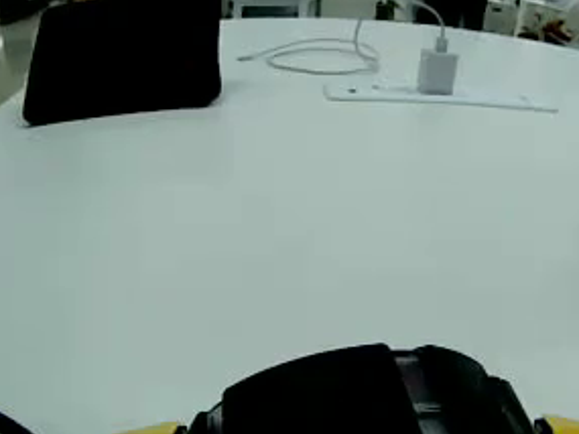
Question: How far is pixel 393,84 from me, looking through this camera? Measure in mm.
Answer: 499 millimeters

Question: Pixel 263,134 — depth? Measure in mm.
Answer: 375 millimeters

Question: What depth does the camera see pixel 141,317 at? Measure in mm.
Answer: 203 millimeters

Question: i need the depth for pixel 435,424
Measure in mm.
Answer: 75 millimeters

Question: As seen in the photo, which lies farther from the camera: pixel 259,118 or pixel 531,349?
Answer: Pixel 259,118

Question: How much distance separates the camera from pixel 376,173? Measure in mm.
Answer: 318 millimeters

